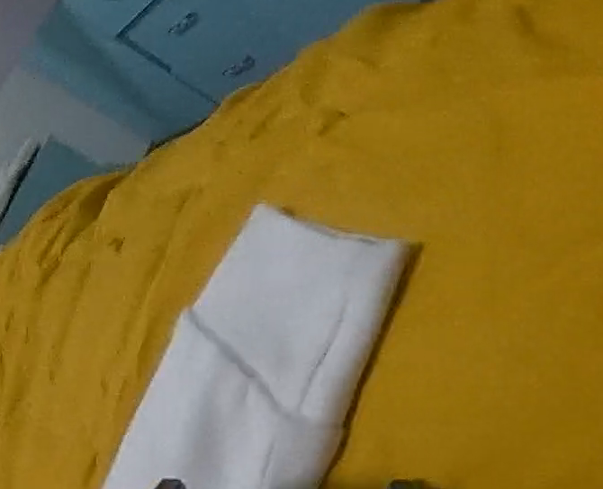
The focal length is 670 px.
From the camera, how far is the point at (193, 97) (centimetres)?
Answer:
167.4 centimetres
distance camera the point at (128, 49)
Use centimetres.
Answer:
154.0 centimetres
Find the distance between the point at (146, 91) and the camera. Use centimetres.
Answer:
170.0 centimetres
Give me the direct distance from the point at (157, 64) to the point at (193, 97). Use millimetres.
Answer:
140 millimetres
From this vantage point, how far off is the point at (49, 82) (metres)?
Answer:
1.744 metres
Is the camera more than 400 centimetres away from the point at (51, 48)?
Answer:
No
